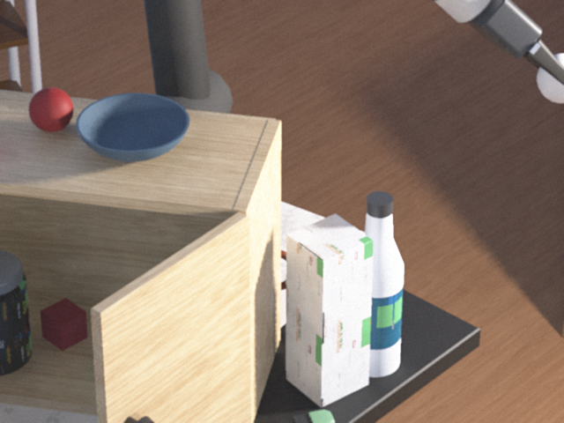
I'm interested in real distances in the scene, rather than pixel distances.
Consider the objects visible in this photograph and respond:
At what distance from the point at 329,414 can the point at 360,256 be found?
18.7cm

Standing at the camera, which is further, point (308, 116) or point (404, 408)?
point (308, 116)

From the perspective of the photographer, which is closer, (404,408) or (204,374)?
(204,374)

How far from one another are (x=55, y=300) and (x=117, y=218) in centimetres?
15.6

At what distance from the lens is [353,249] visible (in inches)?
86.83

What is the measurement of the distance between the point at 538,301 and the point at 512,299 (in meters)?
0.050

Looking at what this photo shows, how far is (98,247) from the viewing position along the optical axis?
2.383 meters

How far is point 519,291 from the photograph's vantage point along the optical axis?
383.7 cm

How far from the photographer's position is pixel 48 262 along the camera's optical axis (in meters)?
2.410

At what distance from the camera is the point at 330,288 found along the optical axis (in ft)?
7.255

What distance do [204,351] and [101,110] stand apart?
302 mm

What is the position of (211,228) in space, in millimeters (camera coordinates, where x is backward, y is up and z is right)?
(-2336, -20, -83)

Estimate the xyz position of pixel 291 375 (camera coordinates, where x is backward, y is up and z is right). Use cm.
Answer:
(-232.9, -19.1, 1.1)

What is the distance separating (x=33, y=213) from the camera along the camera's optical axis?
237.5cm

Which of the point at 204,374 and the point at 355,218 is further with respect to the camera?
the point at 355,218

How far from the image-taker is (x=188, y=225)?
2.339m

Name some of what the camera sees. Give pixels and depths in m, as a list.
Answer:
- bowl (132, 126): 2.216 m
- cube (63, 323): 2.344 m

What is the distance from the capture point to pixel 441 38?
4.663 meters
